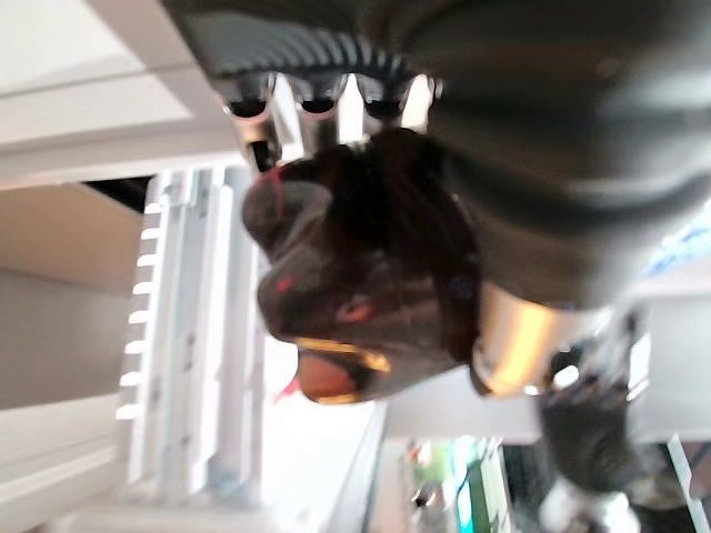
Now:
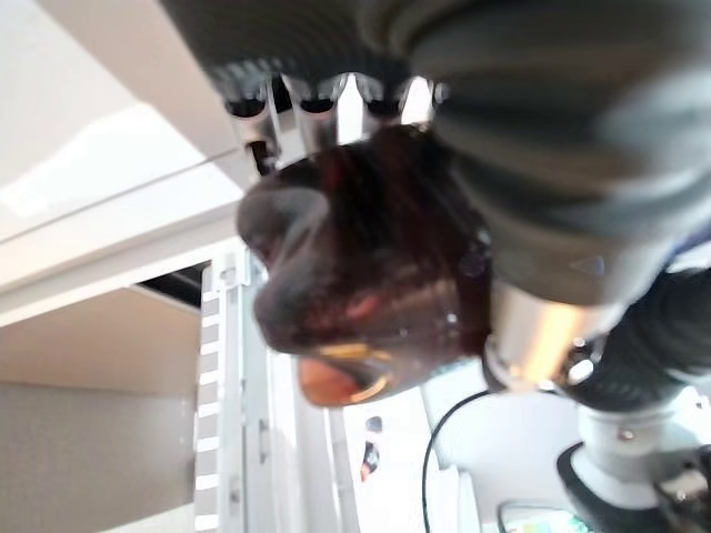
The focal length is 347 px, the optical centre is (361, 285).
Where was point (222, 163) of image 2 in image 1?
[169, 81]
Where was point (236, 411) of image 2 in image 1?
[165, 322]
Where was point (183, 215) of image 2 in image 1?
[123, 122]
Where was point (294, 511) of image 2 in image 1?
[208, 414]
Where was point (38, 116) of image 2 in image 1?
out of view
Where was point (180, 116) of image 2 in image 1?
[123, 20]
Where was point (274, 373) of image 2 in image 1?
[209, 294]
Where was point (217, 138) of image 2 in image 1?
[162, 50]
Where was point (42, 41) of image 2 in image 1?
out of view
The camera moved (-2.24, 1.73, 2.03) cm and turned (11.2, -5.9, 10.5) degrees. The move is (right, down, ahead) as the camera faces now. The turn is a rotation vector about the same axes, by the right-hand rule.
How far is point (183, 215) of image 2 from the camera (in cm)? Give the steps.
In image 1: (123, 122)
Lens distortion: small
Corrected for the turn = (123, 122) rotated by (-11.2, 5.9, -10.5) degrees = (167, 242)
Disparity in y = 242 - 215 = 27 px
Pixels from centre = 242 - 285 = -43 px
Depth = (focal length · move down - pixels from centre · move ahead) / disparity = (347 · 1.73 - (-43) · 2.03) / 27 = (600.31 - (-87.29)) / 27 = 687.6 / 27 = 25.5 cm
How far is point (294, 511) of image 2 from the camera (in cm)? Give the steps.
In image 1: (208, 414)
Lens distortion: small
Corrected for the turn = (208, 414) rotated by (-11.2, 5.9, -10.5) degrees = (269, 517)
Disparity in x = 269 - 294 = -25 px
Pixels from centre = 269 - 361 = -92 px
Depth = (focal length · move right - pixels from centre · move ahead) / disparity = (347 · (-2.24) - (-92) · 2.03) / (-25) = (-777.28 - (-186.76)) / (-25) = -590.52 / (-25) = 23.6 cm
